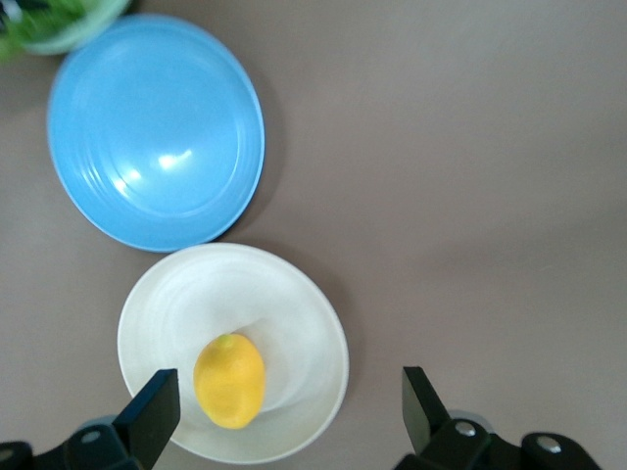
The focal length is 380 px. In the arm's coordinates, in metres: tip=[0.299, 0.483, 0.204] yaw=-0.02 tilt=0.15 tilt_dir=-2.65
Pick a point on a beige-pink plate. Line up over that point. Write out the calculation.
Beige-pink plate: at (303, 322)
Where the gripper would land: (330, 258)
Offset right in the picture ≈ -0.025 m
Offset up in the picture ≈ -0.059 m
Picture right, in the arm's axes = (cos(yaw), sin(yaw)) = (cos(-0.02), sin(-0.02)) = (1.000, -0.020)
Picture up, in the arm's axes = (-sin(yaw), cos(yaw)) = (0.020, 1.000)
Move = offset right * picture right + offset up * picture up = -0.025 * (1.000, -0.020) + (-0.059) * (0.020, 1.000) = (-0.026, -0.058) m
New position = tip + move = (0.299, 0.483) + (-0.026, -0.058) = (0.273, 0.425) m
Length of the move = sqrt((-0.026)^2 + (-0.058)^2) = 0.064 m
Already lined up (within 0.02 m)? 0.064 >= 0.02, so no
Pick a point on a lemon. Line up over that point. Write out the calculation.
Lemon: at (230, 382)
Where the gripper would land: (330, 258)
Offset right in the picture ≈ -0.081 m
Offset up in the picture ≈ -0.096 m
Picture right, in the arm's axes = (cos(yaw), sin(yaw)) = (cos(-0.02), sin(-0.02)) = (1.000, -0.020)
Picture up, in the arm's axes = (-sin(yaw), cos(yaw)) = (0.020, 1.000)
Move = offset right * picture right + offset up * picture up = -0.081 * (1.000, -0.020) + (-0.096) * (0.020, 1.000) = (-0.083, -0.094) m
New position = tip + move = (0.299, 0.483) + (-0.083, -0.094) = (0.216, 0.389) m
Length of the move = sqrt((-0.083)^2 + (-0.094)^2) = 0.125 m
Already lined up (within 0.02 m)? 0.125 >= 0.02, so no
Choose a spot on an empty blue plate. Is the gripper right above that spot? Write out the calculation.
Empty blue plate: at (157, 127)
Where the gripper would land: (330, 258)
Offset right in the picture ≈ -0.159 m
Offset up in the picture ≈ 0.124 m
Picture right, in the arm's axes = (cos(yaw), sin(yaw)) = (cos(-0.02), sin(-0.02)) = (1.000, -0.020)
Picture up, in the arm's axes = (-sin(yaw), cos(yaw)) = (0.020, 1.000)
Move = offset right * picture right + offset up * picture up = -0.159 * (1.000, -0.020) + 0.124 * (0.020, 1.000) = (-0.157, 0.127) m
New position = tip + move = (0.299, 0.483) + (-0.157, 0.127) = (0.142, 0.610) m
Length of the move = sqrt((-0.157)^2 + 0.127^2) = 0.202 m
Lined up (within 0.02 m)? 0.202 >= 0.02, so no
